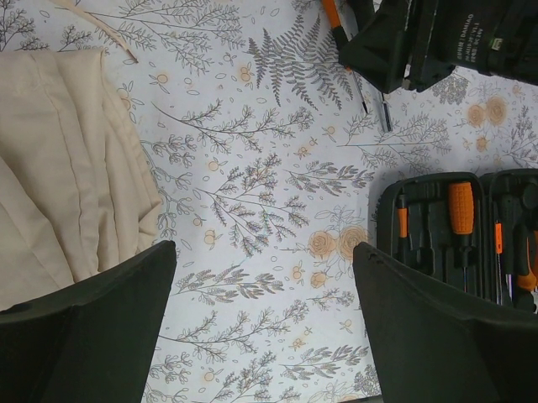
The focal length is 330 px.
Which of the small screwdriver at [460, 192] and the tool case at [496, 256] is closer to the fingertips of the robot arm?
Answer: small screwdriver
